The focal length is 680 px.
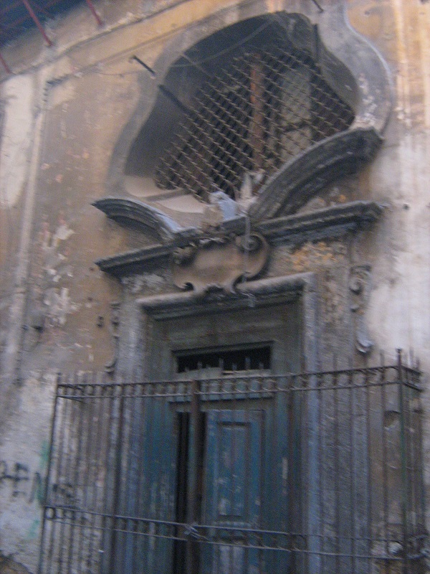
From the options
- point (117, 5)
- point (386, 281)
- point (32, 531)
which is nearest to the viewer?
point (386, 281)

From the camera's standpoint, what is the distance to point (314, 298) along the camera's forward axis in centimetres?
427

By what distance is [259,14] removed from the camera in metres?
5.19

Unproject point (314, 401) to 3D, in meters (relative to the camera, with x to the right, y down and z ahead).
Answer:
(0.59, 0.67, 4.02)

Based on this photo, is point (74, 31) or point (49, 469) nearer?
point (49, 469)

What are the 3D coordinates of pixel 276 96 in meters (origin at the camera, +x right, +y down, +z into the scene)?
(0.47, -1.45, 5.23)

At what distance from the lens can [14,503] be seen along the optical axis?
17.2 ft

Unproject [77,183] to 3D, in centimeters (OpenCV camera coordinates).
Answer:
(-118, -89, 587)

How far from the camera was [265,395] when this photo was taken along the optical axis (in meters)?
4.38

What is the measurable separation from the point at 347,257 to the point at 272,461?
133cm

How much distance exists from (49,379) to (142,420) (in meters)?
1.32

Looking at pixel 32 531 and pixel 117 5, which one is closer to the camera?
pixel 32 531

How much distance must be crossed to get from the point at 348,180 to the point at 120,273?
1.91 metres

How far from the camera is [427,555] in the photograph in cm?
346

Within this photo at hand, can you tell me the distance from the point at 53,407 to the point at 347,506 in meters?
2.45

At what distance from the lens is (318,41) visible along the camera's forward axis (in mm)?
4809

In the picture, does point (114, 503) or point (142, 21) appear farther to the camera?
point (142, 21)

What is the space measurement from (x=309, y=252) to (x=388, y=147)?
817mm

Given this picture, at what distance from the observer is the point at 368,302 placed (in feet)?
13.4

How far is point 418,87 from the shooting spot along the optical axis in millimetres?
4332

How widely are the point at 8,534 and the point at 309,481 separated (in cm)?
260

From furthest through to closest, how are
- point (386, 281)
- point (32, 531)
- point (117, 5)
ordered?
point (117, 5), point (32, 531), point (386, 281)

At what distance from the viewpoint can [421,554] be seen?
343 centimetres
